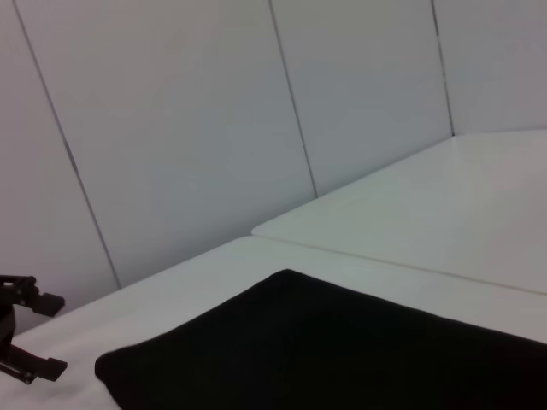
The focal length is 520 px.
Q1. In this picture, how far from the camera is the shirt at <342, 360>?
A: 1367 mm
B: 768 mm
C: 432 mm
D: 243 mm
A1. C

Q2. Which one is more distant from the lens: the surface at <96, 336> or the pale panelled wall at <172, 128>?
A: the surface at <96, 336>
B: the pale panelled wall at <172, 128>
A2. B

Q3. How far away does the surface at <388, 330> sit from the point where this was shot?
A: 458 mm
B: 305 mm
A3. A

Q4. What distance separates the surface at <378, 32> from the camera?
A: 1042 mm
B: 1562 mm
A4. A

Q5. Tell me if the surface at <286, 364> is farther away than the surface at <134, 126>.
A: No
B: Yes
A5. A

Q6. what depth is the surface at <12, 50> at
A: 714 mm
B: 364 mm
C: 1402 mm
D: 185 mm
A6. A

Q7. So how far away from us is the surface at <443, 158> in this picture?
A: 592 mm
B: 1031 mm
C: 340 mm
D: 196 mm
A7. B

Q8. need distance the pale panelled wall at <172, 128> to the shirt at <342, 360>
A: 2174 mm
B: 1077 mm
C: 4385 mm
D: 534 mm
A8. D

